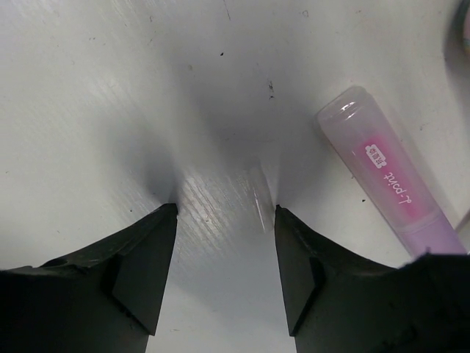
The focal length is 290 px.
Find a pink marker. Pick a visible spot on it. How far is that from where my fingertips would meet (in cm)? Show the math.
Where the fingertips would meet: at (223, 211), depth ≈ 14.9 cm
Pink marker: at (382, 172), depth ≈ 12.6 cm
Ahead = object depth − fingertip depth = 12.6 − 14.9 = -2.3 cm
Right of the fingertips ≈ 7.1 cm
Down from the fingertips ≈ -2.0 cm
Total distance = √(ahead² + right² + down²) = √((-2.3)² + 7.1² + (-2.0)²) = 7.7 cm
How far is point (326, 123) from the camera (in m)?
0.124
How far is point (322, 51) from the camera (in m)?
0.114
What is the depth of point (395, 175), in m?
0.126
